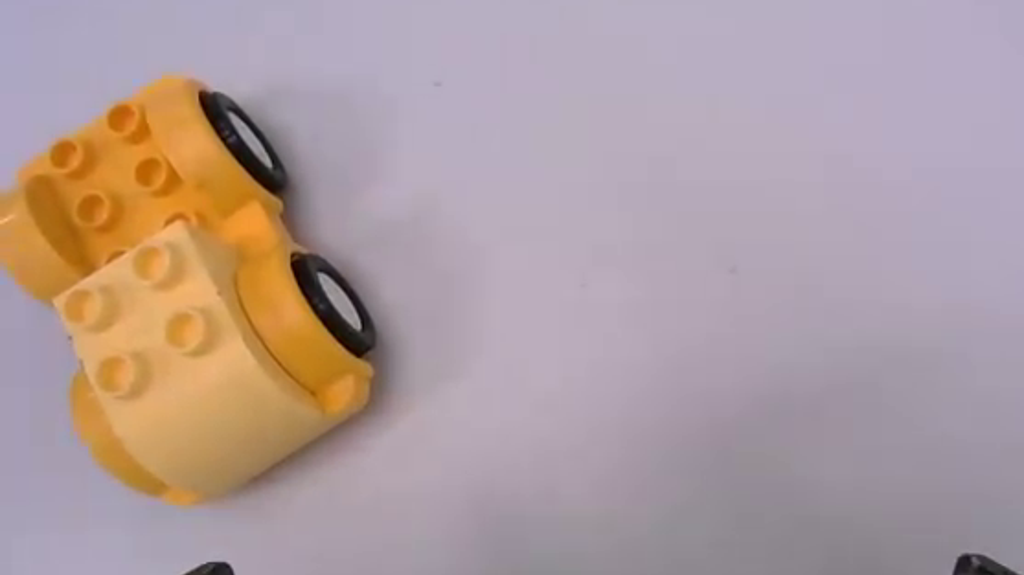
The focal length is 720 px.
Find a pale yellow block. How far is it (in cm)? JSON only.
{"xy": [193, 366], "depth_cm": 14.1}
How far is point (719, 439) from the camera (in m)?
0.167
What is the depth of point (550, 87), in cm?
18.4
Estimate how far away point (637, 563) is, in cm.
16.4
